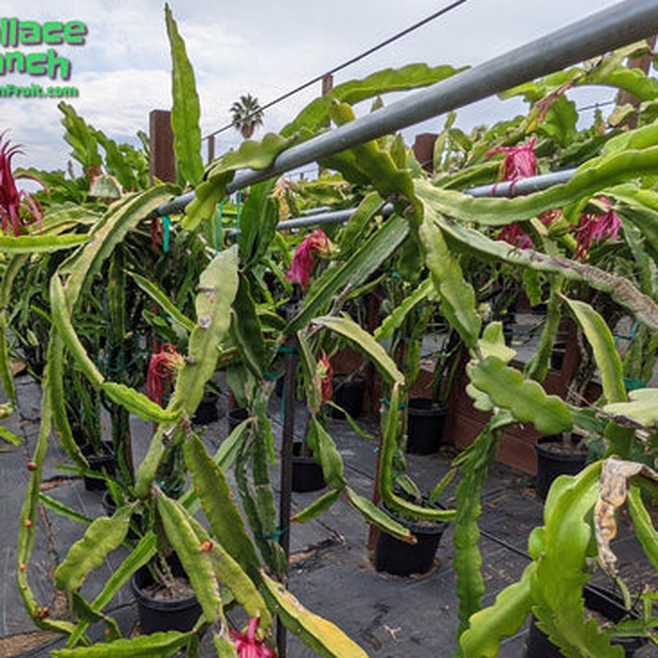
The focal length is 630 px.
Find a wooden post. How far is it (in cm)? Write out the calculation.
Position in the image: (162, 148)
Endpoints: (159, 110), (164, 180)
Span in the image = sqrt((164 - 159)^2 + (180 - 110)^2) = 70 px
Actual span: about 25.0 cm
Depth = focal length * actual span / span in the image = 630 * 25.0 / 70 = 225.0 cm
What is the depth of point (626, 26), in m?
0.777
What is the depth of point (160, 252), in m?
2.290
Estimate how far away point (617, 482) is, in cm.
87.6
